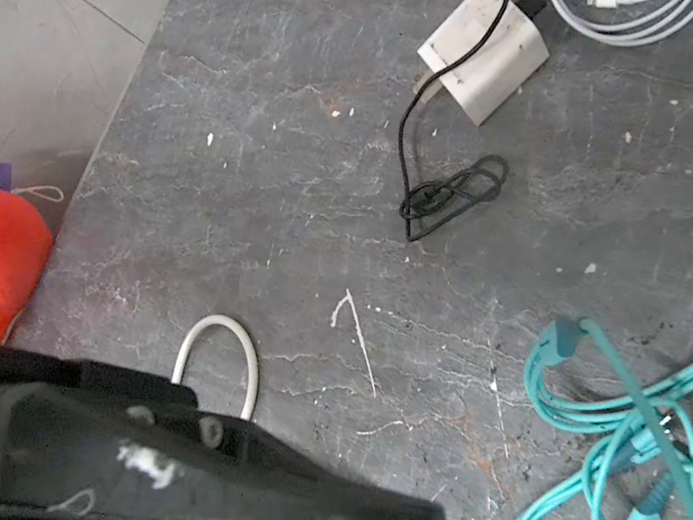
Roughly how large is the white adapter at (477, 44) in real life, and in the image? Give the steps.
True size ≈ 5.6 cm
Endpoints: (449, 16), (518, 87)
Apparent size = √((518 − 449)² + (87 − 16)²) = 99 px
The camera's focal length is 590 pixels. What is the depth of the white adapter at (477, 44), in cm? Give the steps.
Depth = focal length × true size ÷ apparent size = 590 × 5.6 ÷ 99 = 33.4 cm
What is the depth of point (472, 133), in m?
0.36
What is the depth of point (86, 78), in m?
0.62
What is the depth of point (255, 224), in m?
0.44
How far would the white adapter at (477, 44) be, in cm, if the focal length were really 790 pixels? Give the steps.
Depth = focal length × true size ÷ apparent size = 790 × 5.6 ÷ 99 = 44.7 cm
